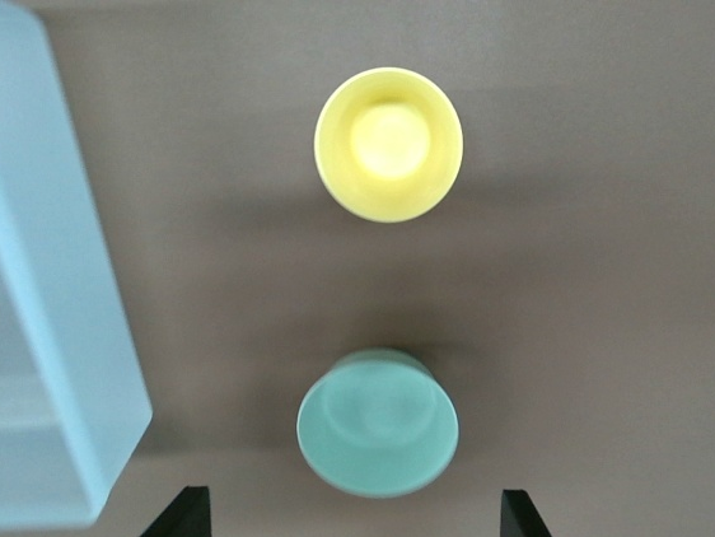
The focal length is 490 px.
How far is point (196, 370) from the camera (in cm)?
39.9
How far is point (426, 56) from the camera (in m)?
0.31
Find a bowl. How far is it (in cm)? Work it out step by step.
Location: (377, 423)
Edge pixels: (322, 478), (434, 378)
Size in the image = √((434 - 322)² + (478 - 378)²) = 150 px
Actual size ≈ 11.7 cm
Distance = focal length × actual size / size in the image = 490 × 11.7 / 150 = 38.2 cm
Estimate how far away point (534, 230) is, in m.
0.35
